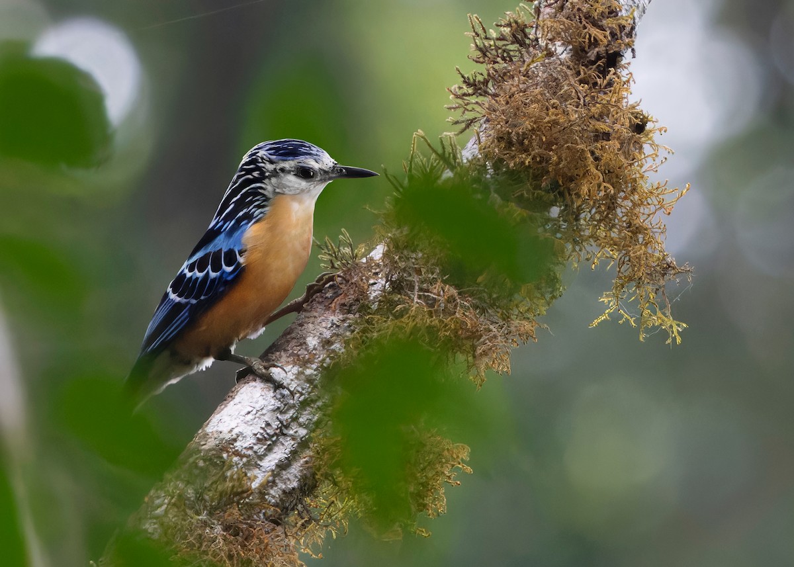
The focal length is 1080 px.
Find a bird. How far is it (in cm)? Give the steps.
Location: (239, 265)
Edge pixels: (139, 405), (317, 149)
Apparent size = sqrt((317 - 139)^2 + (405 - 149)^2) = 312 px
Actual size: about 11.3 cm
Distance = focal length * actual size / apparent size = 1080 * 11.3 / 312 = 39.1 cm
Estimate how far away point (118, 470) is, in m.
0.207
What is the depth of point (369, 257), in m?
0.374
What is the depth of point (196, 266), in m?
0.390
